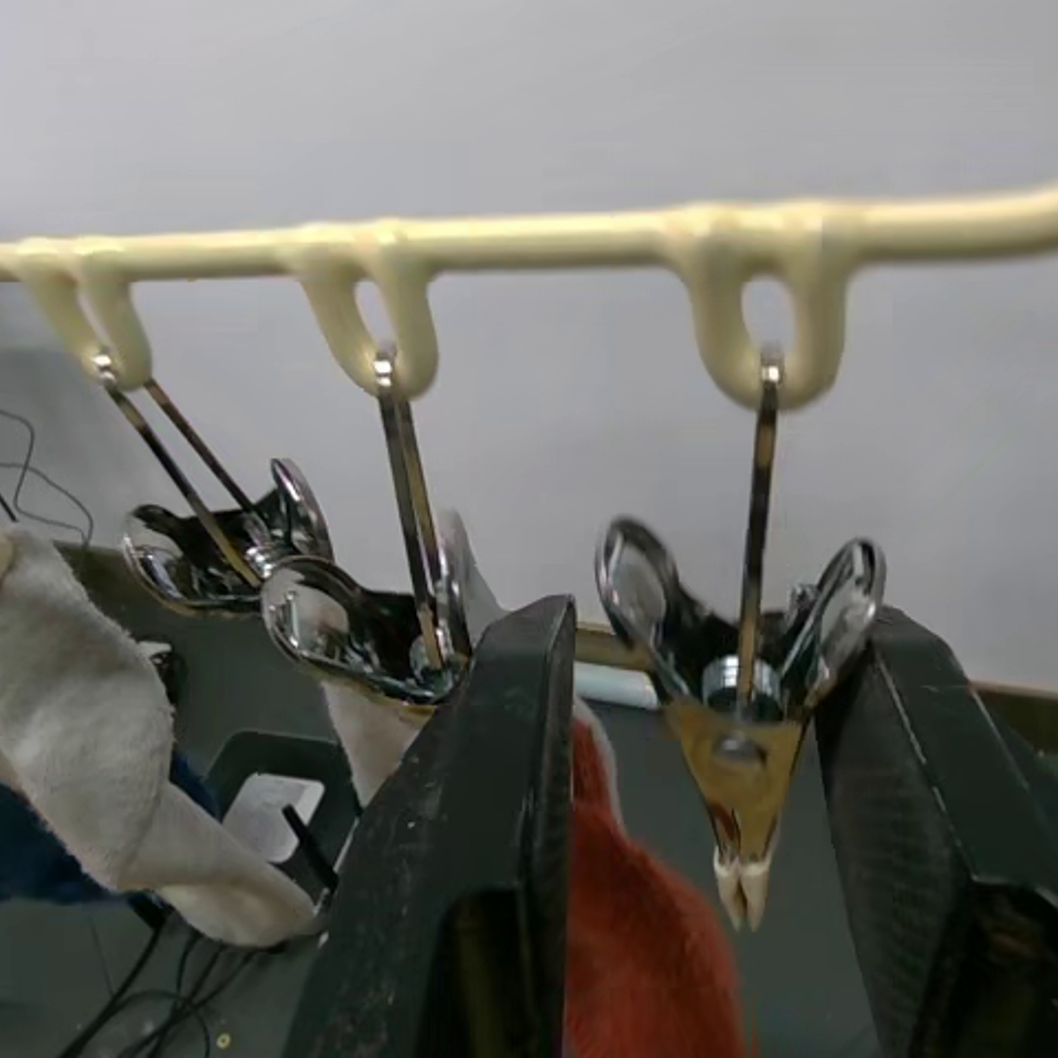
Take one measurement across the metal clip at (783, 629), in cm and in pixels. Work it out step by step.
Real size ≈ 2.5 cm
Edge pixels: (653, 681), (882, 590)
Apparent size = √((882 - 653)² + (681 - 590)²) = 246 px
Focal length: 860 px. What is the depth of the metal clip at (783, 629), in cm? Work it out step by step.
Depth = focal length · real size / apparent size = 860 · 2.5 / 246 = 8.7 cm
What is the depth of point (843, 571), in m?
0.091
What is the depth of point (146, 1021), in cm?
86.0
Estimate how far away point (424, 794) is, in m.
0.068
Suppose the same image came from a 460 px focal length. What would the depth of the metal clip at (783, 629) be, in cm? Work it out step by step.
Depth = focal length · real size / apparent size = 460 · 2.5 / 246 = 4.7 cm
